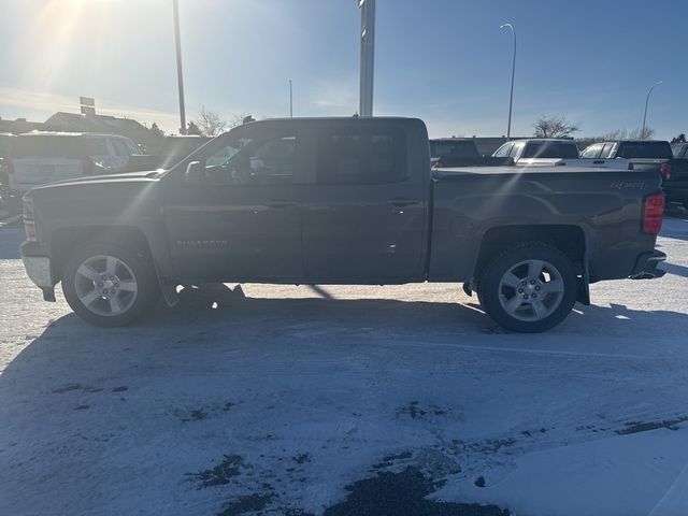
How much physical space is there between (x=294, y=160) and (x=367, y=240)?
1.00 meters

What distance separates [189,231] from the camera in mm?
4480

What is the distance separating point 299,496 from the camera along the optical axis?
8.01ft

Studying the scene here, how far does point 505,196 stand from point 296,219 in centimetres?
190

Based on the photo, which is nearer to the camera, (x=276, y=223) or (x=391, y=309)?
(x=276, y=223)

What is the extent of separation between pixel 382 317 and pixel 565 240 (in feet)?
6.38

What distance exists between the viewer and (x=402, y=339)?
4.46 m

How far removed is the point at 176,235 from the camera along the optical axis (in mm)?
4488

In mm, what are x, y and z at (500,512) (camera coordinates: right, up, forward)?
(752, -1222, 2332)

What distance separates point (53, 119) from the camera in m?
47.2

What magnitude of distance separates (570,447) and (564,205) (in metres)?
2.28

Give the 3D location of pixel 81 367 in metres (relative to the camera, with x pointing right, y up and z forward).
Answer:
(-2.11, -0.87, 3.89)

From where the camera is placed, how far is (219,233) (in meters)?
4.47

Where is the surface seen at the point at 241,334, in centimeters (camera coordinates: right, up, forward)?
(-97, -72, 457)

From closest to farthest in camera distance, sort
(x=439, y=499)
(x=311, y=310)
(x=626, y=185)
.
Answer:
(x=439, y=499) → (x=626, y=185) → (x=311, y=310)

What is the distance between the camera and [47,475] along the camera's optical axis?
2600mm

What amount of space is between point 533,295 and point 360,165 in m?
2.04

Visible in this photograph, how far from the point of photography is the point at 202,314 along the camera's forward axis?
516 cm

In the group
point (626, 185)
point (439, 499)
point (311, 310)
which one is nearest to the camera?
point (439, 499)

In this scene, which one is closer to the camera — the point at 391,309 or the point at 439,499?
the point at 439,499

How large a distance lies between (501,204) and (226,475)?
3.16 m

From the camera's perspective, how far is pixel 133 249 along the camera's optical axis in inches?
183

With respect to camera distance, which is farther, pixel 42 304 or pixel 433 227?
pixel 42 304
